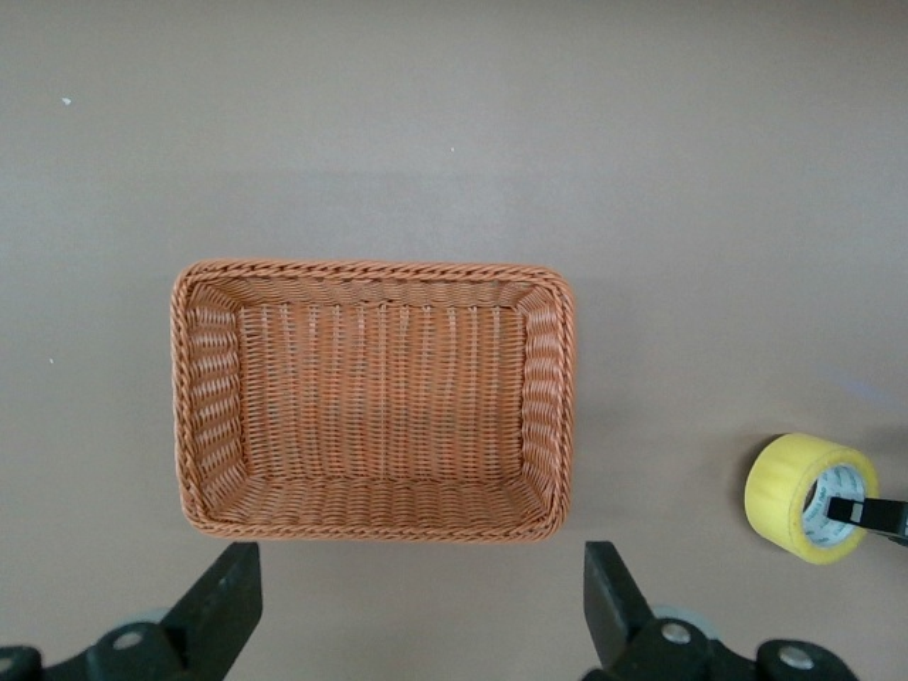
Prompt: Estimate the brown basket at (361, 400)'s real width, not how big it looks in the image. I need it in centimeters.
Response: 23.6 centimeters

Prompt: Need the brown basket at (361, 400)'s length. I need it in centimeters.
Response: 33.6 centimeters

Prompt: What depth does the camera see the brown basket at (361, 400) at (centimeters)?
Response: 52.7 centimeters

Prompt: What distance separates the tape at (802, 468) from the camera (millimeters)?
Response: 483 millimeters

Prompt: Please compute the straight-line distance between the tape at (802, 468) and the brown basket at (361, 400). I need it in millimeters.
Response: 404 millimeters

